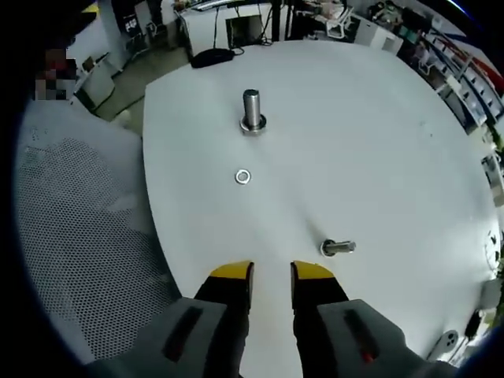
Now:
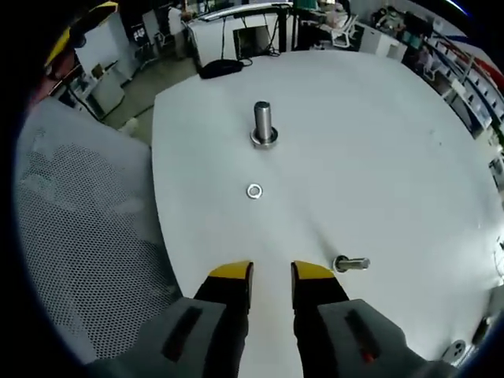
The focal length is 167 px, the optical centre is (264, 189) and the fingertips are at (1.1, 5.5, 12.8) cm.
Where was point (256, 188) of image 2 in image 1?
[245, 174]
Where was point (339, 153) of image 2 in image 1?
[328, 141]
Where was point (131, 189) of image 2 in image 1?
[124, 181]
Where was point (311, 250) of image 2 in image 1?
[300, 236]
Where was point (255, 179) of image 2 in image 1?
[244, 164]
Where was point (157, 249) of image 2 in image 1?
[149, 238]
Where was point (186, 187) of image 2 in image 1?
[176, 176]
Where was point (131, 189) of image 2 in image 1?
[123, 181]
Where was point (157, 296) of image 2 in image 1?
[151, 286]
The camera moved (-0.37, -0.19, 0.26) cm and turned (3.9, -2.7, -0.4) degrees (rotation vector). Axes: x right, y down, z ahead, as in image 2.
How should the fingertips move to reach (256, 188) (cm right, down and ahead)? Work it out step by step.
In image 1: (245, 174)
Lens distortion: small
Corrected for the turn = (245, 174) rotated by (-3.9, 2.7, 0.4) degrees = (253, 185)
Shift in x = 253 − 256 = -3 px, too small to triangulate
Depth ≈ 19.7 cm
Right of the camera = (x − centre x) × depth ÷ focal length = (256 − 264) × 19.7 ÷ 167 = -0.9 cm
Down from the camera = (y − centre y) × depth ÷ focal length = (188 − 189) × 19.7 ÷ 167 = -0.1 cm
From the fingertips = (right, down, depth) − fingertips = (-0.9, -0.1, 19.7) − (1.1, 5.5, 12.8) = (-2.0, -5.6, 6.9) cm
Would closing now pinch that exact spot? no
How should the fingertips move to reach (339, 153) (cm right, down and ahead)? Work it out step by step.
In image 1: (328, 141)
Lens distortion: small
Corrected for the turn = (328, 141) rotated by (-3.9, 2.7, 0.4) degrees = (336, 153)
Shift in x = 336 − 339 = -3 px, too small to triangulate
Depth ≈ 21.5 cm
Right of the camera ≈ 10.5 cm
Down from the camera ≈ -5.1 cm
From the fingertips = (right, down, depth) − fingertips = (10.5, -5.1, 21.5) − (1.1, 5.5, 12.8) = (9.4, -10.6, 8.7) cm
Would closing now pinch that exact spot? no
